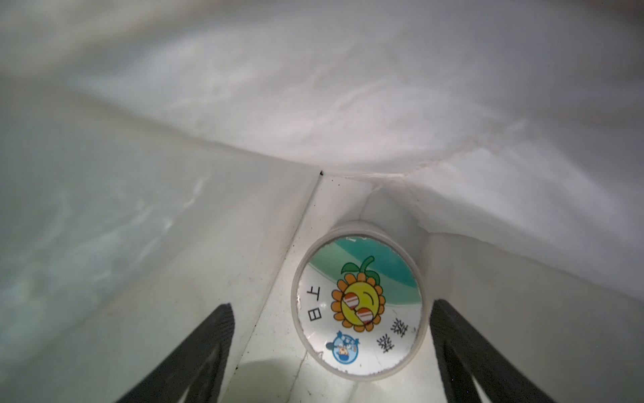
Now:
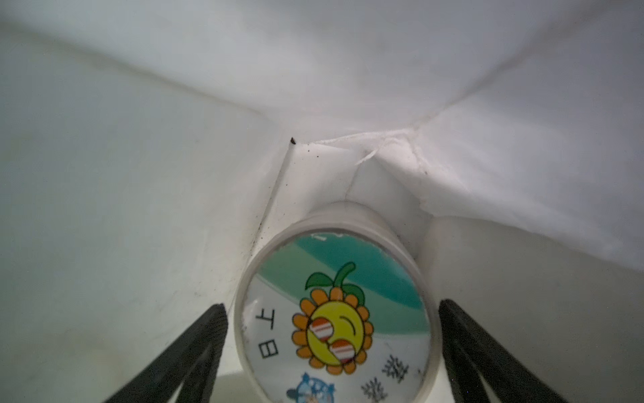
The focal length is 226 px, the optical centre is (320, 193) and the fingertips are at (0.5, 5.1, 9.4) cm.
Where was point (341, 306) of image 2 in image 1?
[364, 285]
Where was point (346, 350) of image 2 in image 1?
[367, 315]
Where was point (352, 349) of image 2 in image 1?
[371, 314]
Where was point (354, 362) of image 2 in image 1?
[372, 323]
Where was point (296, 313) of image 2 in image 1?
[334, 290]
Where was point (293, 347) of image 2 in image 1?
[331, 313]
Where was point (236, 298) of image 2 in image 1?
[293, 279]
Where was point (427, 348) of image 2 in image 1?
[420, 313]
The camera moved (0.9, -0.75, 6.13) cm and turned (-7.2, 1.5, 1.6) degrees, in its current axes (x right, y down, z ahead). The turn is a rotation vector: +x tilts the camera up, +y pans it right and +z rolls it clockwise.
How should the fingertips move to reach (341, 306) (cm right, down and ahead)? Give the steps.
In image 1: (364, 285)
Lens distortion: small
Corrected for the turn = (364, 285) rotated by (7.2, -1.5, -1.6) degrees = (358, 252)
Shift in y = 252 - 306 = -54 px
Pixels from centre = 252 - 193 = 59 px
Depth = (focal length · move down - pixels from centre · move ahead) / shift = (226 · (-0.75) - 59 · 6.13) / (-54) = (-169.5 - 361.67) / (-54) = -531.17 / (-54) = 9.8 cm
Right of the camera ≈ 0.9 cm
Down from the camera ≈ 4.6 cm
From the fingertips = (right, down, depth) - fingertips = (0.9, 4.6, 9.8) - (0.5, 5.1, 9.4) = (0.4, -0.5, 0.4) cm
Between the fingers? maybe
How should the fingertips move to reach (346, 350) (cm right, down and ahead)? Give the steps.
In image 1: (367, 315)
Lens distortion: small
Corrected for the turn = (367, 315) rotated by (7.2, -1.5, -1.6) degrees = (361, 279)
Shift in y = 279 - 350 = -71 px
Pixels from centre = 279 - 193 = 86 px
Depth = (focal length · move down - pixels from centre · move ahead) / shift = (226 · (-0.75) - 86 · 6.13) / (-71) = (-169.5 - 527.18) / (-71) = -696.68 / (-71) = 9.8 cm
Right of the camera ≈ 1.1 cm
Down from the camera ≈ 6.4 cm
From the fingertips = (right, down, depth) - fingertips = (1.1, 6.4, 9.8) - (0.5, 5.1, 9.4) = (0.6, 1.3, 0.4) cm
Between the fingers? maybe
